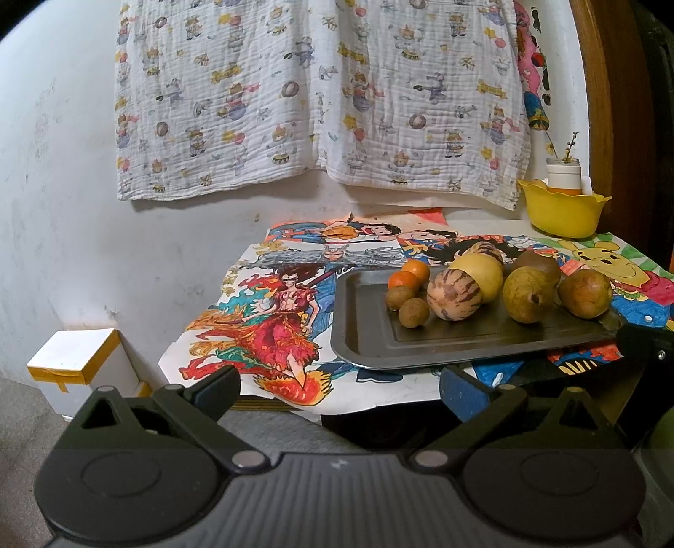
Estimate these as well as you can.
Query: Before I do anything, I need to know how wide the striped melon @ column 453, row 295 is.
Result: Approximately 5 cm.
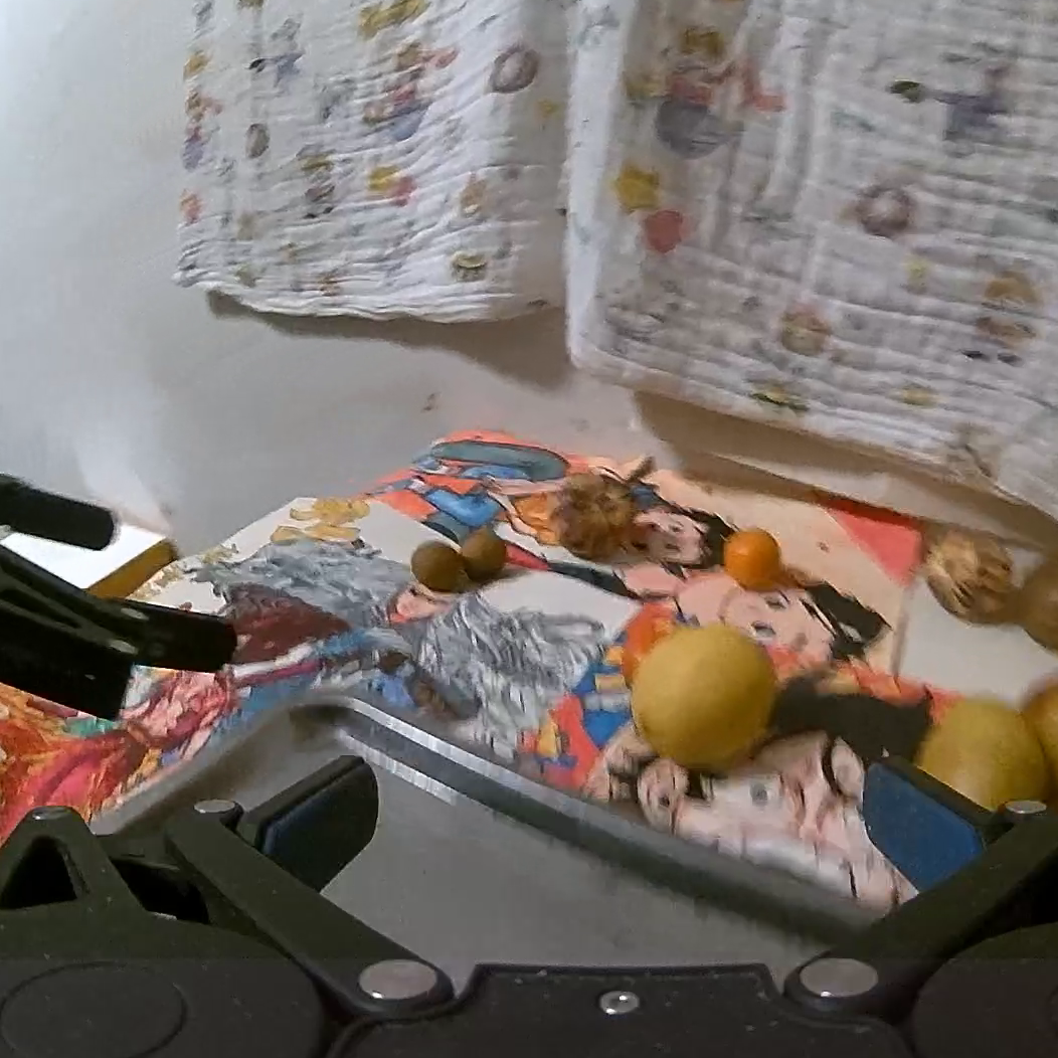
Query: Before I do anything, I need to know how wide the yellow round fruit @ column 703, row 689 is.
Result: Approximately 6 cm.
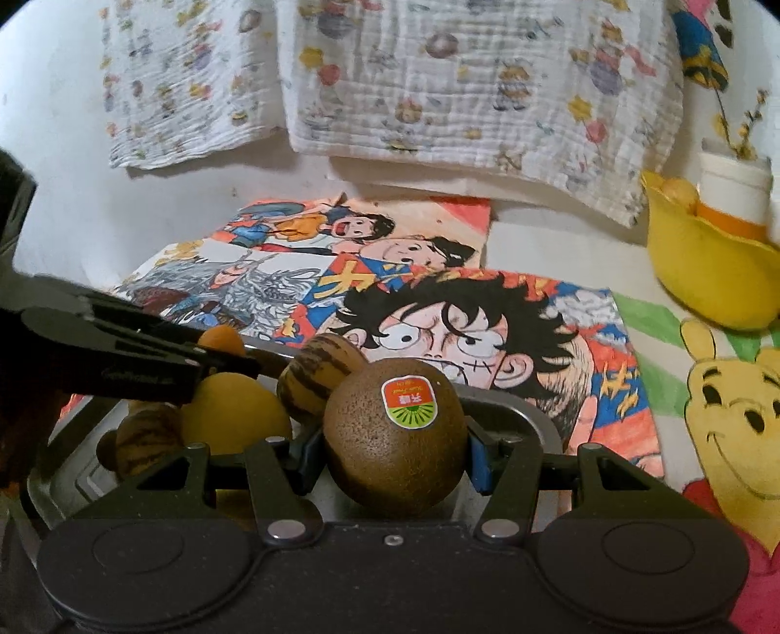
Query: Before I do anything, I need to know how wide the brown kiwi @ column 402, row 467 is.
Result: Approximately 5 cm.
